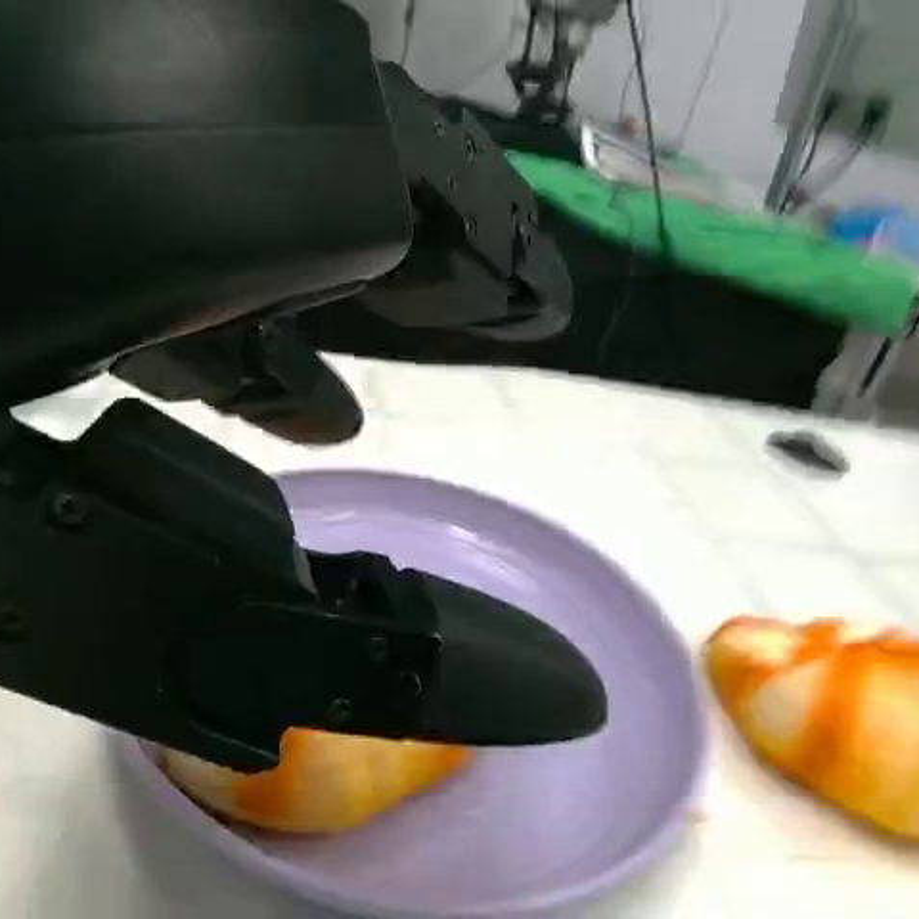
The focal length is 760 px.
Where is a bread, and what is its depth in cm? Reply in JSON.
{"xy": [307, 774], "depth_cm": 19.2}
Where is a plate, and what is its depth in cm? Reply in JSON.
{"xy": [605, 766], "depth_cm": 23.8}
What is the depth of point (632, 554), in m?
0.363
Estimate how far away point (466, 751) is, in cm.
23.6
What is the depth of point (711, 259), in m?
0.756
